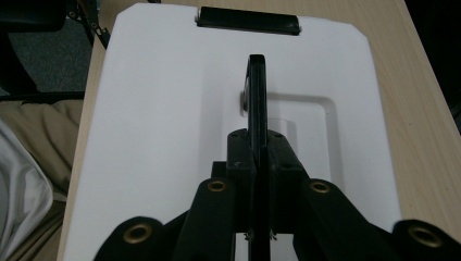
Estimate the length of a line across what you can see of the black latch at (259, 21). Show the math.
True size ≈ 6.4 cm
Endpoints: (198, 16), (299, 25)
Size in pixels = √((299 - 198)² + (25 - 16)²) = 101 px
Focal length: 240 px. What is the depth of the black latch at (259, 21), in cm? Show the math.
Distance = focal length · true size / size in pixels = 240 · 6.4 / 101 = 15.2 cm
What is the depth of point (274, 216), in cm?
7.5
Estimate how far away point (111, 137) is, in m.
0.11
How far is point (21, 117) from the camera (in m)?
0.40
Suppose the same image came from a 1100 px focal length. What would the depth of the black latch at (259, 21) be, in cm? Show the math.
Distance = focal length · true size / size in pixels = 1100 · 6.4 / 101 = 69.7 cm
